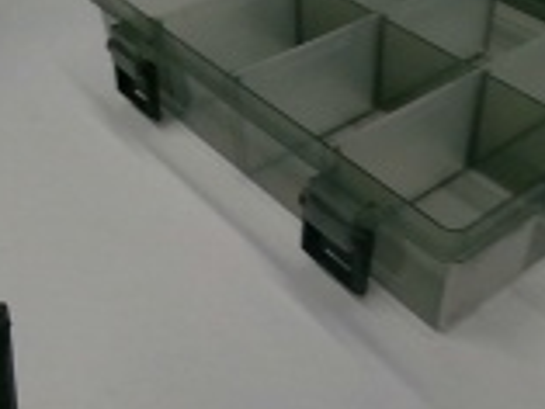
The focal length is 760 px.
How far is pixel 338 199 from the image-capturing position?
0.22 metres

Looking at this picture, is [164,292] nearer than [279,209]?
Yes

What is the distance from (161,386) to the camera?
0.686ft

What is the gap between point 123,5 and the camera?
0.29 metres

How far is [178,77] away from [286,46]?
0.06 meters

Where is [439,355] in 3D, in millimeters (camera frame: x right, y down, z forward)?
(47, 43, 209)

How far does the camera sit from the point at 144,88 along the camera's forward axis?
28.9cm

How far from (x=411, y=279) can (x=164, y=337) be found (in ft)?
0.24

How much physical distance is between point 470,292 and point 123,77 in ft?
0.54

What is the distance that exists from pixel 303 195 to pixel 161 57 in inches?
3.54

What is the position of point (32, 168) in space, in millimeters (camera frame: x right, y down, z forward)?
(-89, -13, 288)

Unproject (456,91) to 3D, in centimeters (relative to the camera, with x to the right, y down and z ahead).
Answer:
(5.9, -3.5, 24.1)

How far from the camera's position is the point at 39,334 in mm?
227

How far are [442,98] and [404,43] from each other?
0.04 m

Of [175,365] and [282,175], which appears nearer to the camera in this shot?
[175,365]

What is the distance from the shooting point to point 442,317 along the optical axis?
211 millimetres

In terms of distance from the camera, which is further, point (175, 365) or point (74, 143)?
point (74, 143)

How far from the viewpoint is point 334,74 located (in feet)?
0.90

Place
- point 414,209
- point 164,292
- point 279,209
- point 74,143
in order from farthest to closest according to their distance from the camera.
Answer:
1. point 74,143
2. point 279,209
3. point 164,292
4. point 414,209

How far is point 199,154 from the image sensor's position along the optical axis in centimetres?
28.6

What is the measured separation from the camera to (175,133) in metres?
0.30

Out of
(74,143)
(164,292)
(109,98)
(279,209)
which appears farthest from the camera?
(109,98)

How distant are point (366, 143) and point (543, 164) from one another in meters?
0.06
